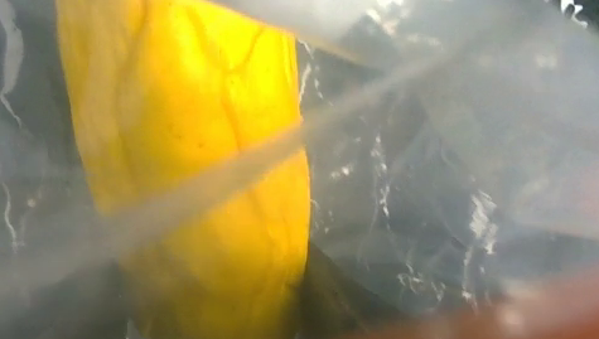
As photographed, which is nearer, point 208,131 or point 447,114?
point 208,131

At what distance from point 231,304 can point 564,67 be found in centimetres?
24.9

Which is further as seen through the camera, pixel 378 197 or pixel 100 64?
pixel 378 197

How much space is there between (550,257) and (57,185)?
0.905 feet

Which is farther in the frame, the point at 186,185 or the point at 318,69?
the point at 318,69

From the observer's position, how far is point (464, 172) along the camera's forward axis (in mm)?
288

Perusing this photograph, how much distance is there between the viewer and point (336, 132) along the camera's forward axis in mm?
254

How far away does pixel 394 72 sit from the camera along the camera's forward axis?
25.4 cm

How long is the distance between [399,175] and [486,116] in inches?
2.04

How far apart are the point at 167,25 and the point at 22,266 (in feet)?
0.556

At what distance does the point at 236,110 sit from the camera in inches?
3.82

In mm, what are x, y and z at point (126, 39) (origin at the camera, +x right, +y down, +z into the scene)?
(-31, -23, 94)

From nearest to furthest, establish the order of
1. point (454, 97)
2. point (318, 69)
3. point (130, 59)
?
point (130, 59), point (318, 69), point (454, 97)

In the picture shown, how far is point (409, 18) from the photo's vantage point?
0.813 feet

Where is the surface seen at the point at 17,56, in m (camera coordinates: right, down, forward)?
(-0.101, -0.041, 0.183)

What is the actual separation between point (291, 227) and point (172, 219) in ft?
0.079

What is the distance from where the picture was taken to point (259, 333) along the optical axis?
0.107m

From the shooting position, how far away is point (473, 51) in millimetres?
267

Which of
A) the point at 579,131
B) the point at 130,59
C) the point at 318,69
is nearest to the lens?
the point at 130,59

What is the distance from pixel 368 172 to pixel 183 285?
17.4cm

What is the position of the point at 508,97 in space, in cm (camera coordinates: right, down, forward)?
(10.0, -3.5, 28.4)

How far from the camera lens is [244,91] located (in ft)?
0.320

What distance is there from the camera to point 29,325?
78mm
